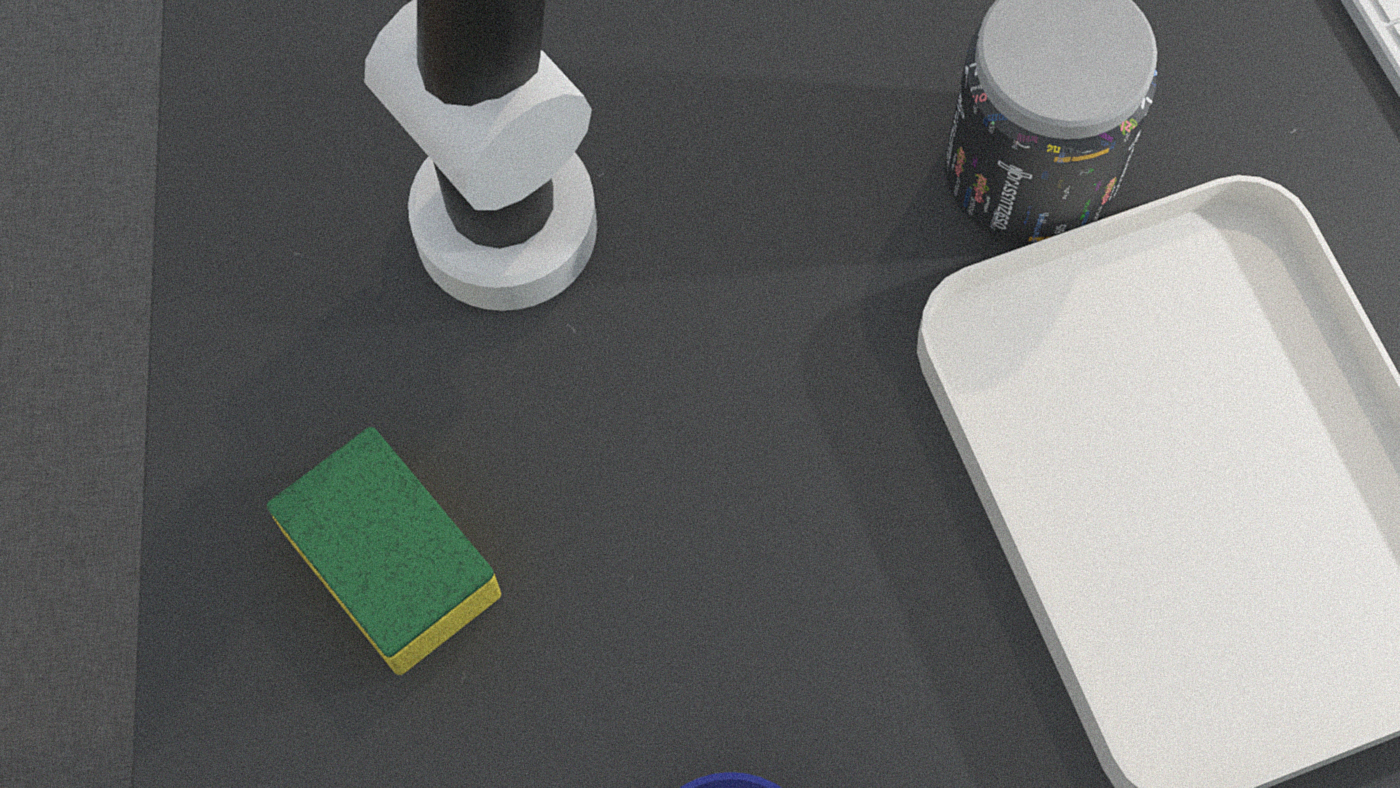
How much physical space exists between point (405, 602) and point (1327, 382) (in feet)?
1.504

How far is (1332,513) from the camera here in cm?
96.0

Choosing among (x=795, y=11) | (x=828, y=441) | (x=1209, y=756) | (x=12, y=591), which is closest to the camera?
(x=1209, y=756)

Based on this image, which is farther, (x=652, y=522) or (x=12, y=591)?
(x=12, y=591)

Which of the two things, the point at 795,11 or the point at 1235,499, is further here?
the point at 795,11

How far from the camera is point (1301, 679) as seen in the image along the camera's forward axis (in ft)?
3.051

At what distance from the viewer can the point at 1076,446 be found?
974 millimetres

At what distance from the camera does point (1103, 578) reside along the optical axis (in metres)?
0.949

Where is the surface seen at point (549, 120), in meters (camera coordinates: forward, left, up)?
(0.878, 0.066, 0.119)

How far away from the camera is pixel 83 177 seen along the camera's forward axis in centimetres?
195.6

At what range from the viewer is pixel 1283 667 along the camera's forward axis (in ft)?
3.059

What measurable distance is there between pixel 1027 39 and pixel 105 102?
1.300 meters

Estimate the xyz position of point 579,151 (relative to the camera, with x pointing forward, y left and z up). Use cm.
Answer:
(104.1, 6.2, 12.6)

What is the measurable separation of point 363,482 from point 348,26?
27.6 centimetres

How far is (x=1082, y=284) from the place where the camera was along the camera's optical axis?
3.303 ft

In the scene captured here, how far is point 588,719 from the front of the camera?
929mm

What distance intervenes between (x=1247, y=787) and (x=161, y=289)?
1.886 ft

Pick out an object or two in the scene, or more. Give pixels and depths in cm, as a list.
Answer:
- jar [1049,114]: 90.9 cm
